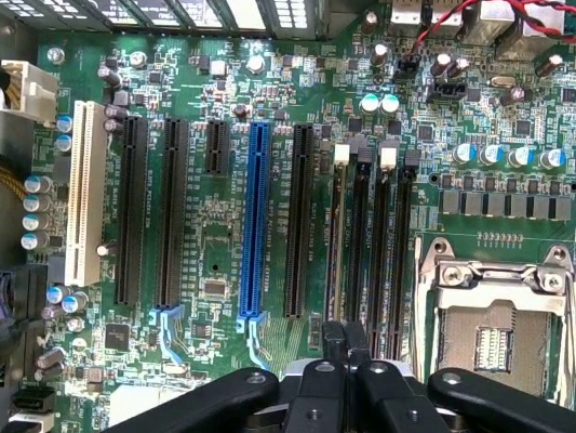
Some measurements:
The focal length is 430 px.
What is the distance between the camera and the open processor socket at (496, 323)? About 7.7 inches.
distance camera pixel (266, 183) About 7.9 inches.
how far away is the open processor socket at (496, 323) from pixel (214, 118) About 6.5 inches.
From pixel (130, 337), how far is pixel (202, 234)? About 2.5 inches.
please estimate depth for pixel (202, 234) About 8.3 inches.
